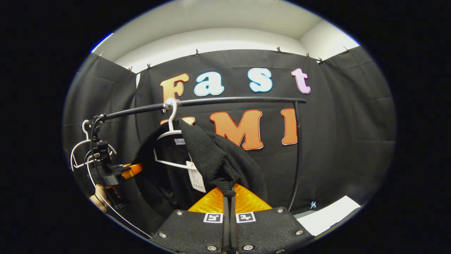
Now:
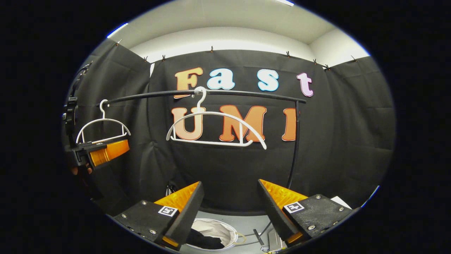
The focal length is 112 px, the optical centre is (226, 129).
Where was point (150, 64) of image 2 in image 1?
[135, 74]
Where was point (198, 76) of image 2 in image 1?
[185, 83]
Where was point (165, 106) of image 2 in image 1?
[154, 118]
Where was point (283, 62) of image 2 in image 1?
[275, 59]
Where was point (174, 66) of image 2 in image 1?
[159, 74]
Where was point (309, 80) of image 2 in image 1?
[305, 76]
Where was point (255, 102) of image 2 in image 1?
[248, 106]
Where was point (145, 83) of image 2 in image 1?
[132, 96]
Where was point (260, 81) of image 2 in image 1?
[251, 81]
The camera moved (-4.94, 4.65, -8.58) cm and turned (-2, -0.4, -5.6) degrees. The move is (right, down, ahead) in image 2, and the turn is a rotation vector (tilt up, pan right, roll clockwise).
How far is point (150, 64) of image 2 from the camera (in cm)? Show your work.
In image 1: (135, 74)
Lens distortion: too large to triangulate
Depth by eye ≈ 92.4 cm
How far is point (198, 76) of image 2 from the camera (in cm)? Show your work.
In image 1: (185, 83)
Lens distortion: too large to triangulate
Depth by eye ≈ 94.6 cm
